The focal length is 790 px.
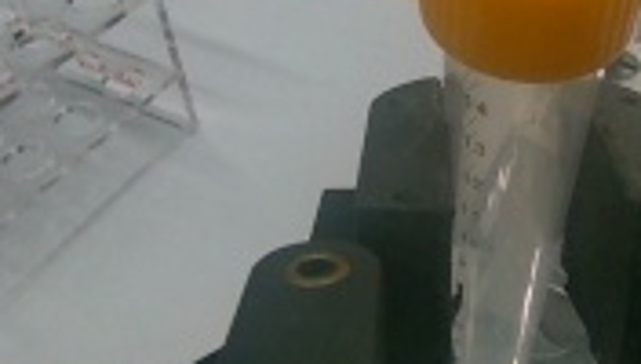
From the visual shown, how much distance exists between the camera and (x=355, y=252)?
7.5 cm

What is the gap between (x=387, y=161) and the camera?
84mm

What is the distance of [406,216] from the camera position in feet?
0.25

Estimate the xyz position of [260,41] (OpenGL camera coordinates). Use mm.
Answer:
(-27, 66, -382)

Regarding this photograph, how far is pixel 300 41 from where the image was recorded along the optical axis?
0.38 metres

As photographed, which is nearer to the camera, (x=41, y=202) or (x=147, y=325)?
(x=147, y=325)

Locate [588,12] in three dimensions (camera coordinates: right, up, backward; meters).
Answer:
(0.020, 0.012, -0.055)

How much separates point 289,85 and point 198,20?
0.240ft

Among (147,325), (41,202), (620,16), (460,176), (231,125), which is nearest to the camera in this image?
(620,16)

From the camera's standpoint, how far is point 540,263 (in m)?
0.09

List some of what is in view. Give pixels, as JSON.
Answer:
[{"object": "clear rack", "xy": [27, 85]}]

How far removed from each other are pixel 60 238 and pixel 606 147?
257 millimetres

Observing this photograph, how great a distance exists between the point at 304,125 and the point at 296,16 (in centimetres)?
8.1

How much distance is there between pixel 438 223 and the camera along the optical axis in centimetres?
7.7

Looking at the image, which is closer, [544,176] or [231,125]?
[544,176]

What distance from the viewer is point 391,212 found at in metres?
0.08

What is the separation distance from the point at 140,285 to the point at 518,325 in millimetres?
209

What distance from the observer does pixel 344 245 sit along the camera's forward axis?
76 millimetres
